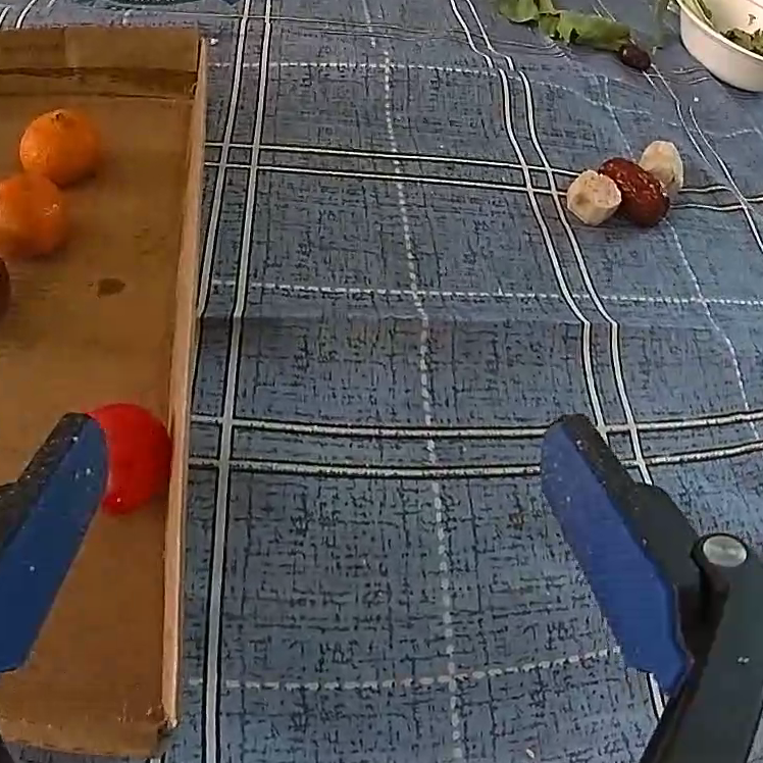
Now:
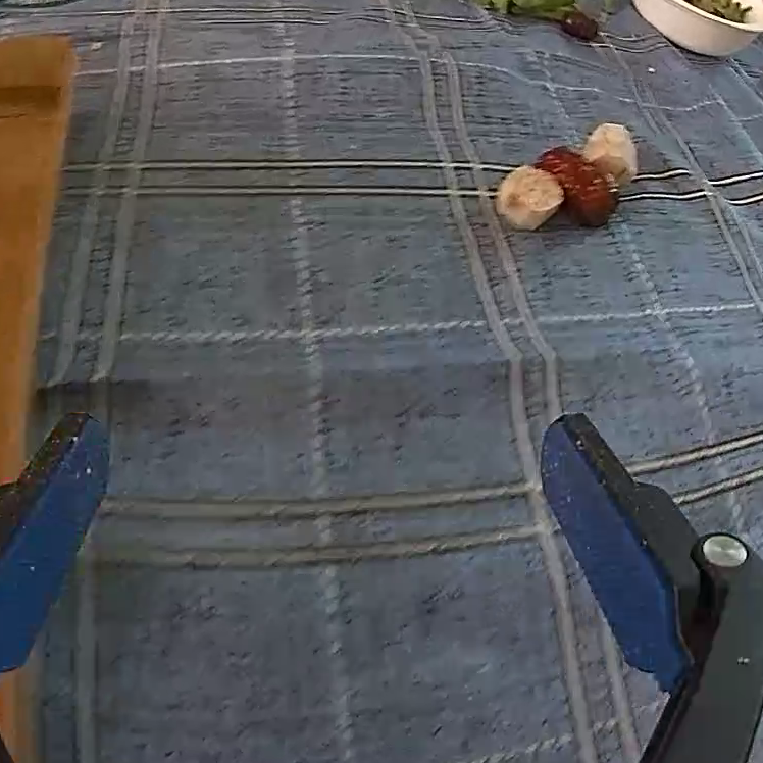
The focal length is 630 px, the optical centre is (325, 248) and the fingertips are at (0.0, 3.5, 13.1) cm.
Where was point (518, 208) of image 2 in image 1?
[585, 205]
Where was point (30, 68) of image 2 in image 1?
[159, 54]
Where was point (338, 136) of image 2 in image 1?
[429, 135]
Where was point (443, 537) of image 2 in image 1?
[529, 463]
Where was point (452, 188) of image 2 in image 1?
[528, 186]
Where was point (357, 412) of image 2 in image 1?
[456, 358]
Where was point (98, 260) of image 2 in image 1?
[227, 221]
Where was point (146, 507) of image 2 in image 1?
[276, 425]
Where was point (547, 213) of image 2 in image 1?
[608, 211]
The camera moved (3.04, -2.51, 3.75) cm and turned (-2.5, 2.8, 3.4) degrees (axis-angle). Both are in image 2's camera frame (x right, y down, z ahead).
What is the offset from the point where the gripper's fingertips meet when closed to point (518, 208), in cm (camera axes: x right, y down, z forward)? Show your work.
Match in image 1: (585, 205)
Lens distortion: too large to triangulate
Depth ≈ 26.5 cm
Right of the camera ≈ 8.4 cm
Down from the camera ≈ -1.8 cm
From the fingertips = (right, down, depth) - fingertips = (8.4, -1.8, 26.5) - (0.0, 3.5, 13.1) = (8.4, -5.3, 13.4) cm
Is that point where the fingertips would close? no
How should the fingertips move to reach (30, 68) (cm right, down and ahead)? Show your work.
Match in image 1: (159, 54)
Lens distortion: too large to triangulate
Depth ≈ 25.8 cm
Right of the camera ≈ -13.6 cm
Down from the camera ≈ -8.3 cm
From the fingertips = (right, down, depth) - fingertips = (-13.6, -8.3, 25.8) - (0.0, 3.5, 13.1) = (-13.6, -11.8, 12.7) cm
Is that point where the fingertips would close? no
